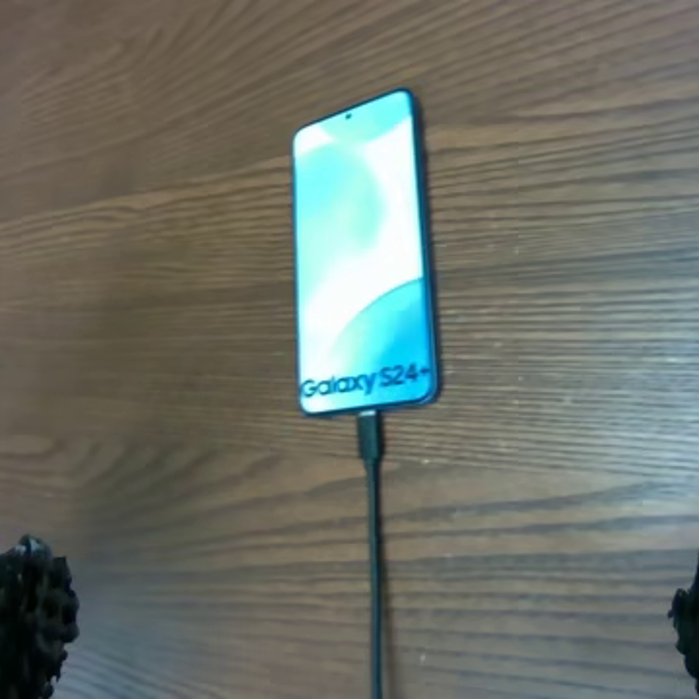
Operator: So how far away from us is the phone in this picture?
(A) 0.052 m
(B) 0.302 m
(C) 0.168 m
(D) 0.093 m
Robot: B
Operator: In the real world, how long is the phone?
(A) 0.248 m
(B) 0.392 m
(C) 0.619 m
(D) 0.157 m
Robot: D
